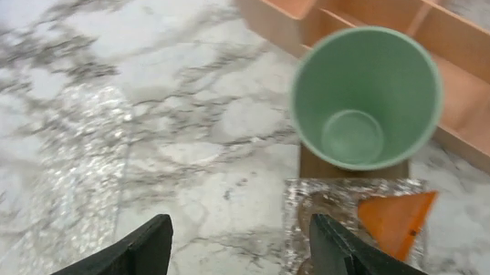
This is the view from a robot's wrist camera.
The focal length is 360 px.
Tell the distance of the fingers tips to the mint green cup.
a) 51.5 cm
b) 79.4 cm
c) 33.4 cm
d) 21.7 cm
d
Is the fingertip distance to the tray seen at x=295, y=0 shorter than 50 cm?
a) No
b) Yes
b
